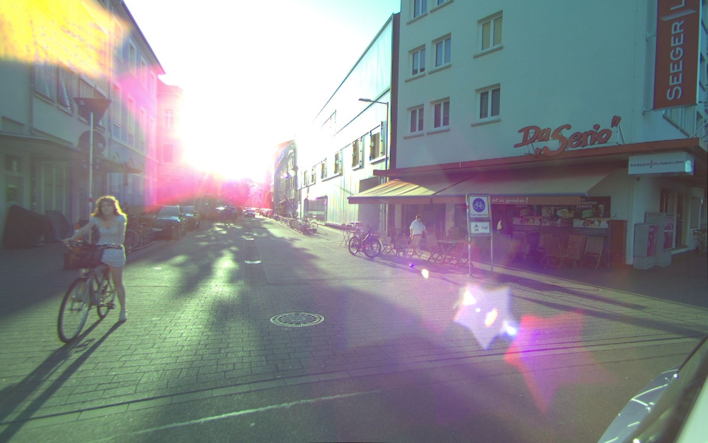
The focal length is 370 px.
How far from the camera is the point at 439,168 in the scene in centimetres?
1525

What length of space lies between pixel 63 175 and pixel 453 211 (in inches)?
652

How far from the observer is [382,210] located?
2080cm

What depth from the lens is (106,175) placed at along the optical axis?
19.3 m

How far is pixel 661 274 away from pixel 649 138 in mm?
4539

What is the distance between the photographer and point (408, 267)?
1085 cm

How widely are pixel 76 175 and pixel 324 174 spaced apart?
22.0 meters

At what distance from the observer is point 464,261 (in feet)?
36.9

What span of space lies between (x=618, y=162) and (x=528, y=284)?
601cm

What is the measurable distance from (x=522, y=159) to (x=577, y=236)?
119 inches

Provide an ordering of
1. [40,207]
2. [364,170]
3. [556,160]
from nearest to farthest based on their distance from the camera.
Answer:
1. [556,160]
2. [40,207]
3. [364,170]

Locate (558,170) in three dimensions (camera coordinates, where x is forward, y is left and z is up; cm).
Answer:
(1228, -701, 153)

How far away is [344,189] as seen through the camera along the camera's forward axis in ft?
94.8

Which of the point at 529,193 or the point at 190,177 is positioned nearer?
the point at 529,193

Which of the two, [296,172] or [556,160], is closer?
[556,160]

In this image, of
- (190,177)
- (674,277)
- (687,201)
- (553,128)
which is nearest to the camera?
(674,277)

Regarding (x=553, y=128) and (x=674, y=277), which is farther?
(x=553, y=128)

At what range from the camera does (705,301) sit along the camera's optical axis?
7041 millimetres

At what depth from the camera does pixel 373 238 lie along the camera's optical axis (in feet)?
44.7

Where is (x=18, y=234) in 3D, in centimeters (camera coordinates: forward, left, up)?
(1097, 992, -49)

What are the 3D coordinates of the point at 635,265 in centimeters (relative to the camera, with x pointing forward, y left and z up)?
(1131, -885, -144)

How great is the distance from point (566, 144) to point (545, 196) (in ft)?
7.53

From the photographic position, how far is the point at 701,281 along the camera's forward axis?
9.12 meters
